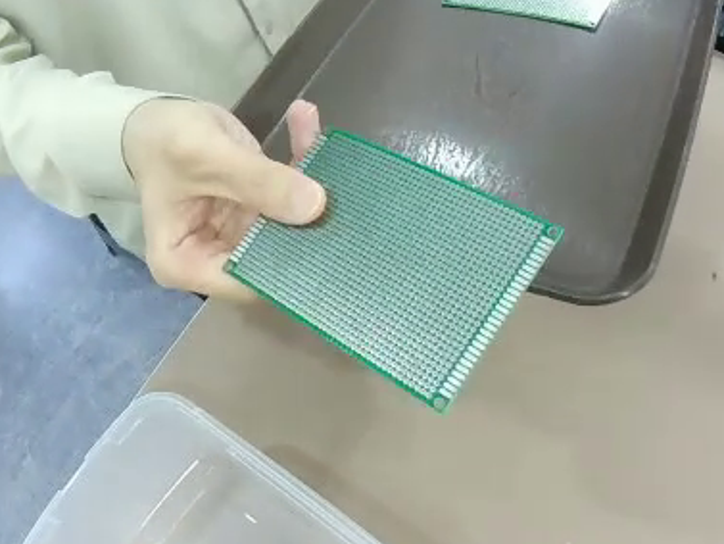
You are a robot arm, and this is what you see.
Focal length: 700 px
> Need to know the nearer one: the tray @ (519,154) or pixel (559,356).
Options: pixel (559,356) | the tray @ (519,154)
the tray @ (519,154)
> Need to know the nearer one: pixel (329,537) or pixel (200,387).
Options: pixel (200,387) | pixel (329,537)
pixel (329,537)
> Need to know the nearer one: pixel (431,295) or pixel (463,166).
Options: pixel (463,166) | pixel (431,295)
pixel (431,295)
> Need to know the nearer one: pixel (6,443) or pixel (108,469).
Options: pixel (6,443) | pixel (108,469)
pixel (108,469)
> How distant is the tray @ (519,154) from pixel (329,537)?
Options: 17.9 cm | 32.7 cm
32.7 cm
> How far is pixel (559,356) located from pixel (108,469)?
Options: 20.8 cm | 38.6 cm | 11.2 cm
38.6 cm
